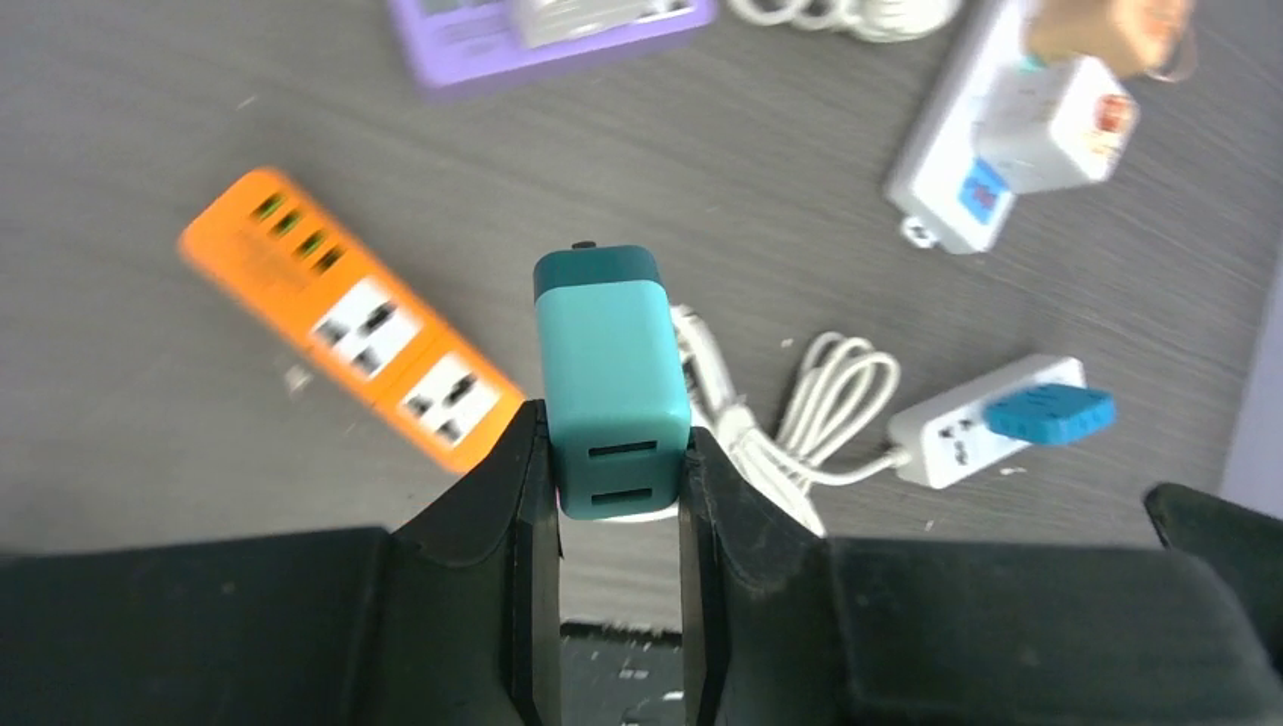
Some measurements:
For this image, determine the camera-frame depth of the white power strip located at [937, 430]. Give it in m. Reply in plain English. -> From the viewpoint of this photo, the white power strip located at [937, 430] is 0.429 m away.
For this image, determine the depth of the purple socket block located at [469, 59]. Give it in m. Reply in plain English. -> From the viewpoint of this photo, the purple socket block located at [469, 59] is 0.300 m away.
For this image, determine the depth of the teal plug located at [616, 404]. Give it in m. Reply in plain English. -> From the viewpoint of this photo, the teal plug located at [616, 404] is 0.116 m away.
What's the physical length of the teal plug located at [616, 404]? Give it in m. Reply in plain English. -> In the real world, the longest dimension of the teal plug located at [616, 404] is about 0.055 m.
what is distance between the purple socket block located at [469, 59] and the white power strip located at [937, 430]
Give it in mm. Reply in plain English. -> The Euclidean distance from the purple socket block located at [469, 59] to the white power strip located at [937, 430] measures 354 mm.
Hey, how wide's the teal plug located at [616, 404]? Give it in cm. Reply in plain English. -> The teal plug located at [616, 404] measures 2.5 cm across.
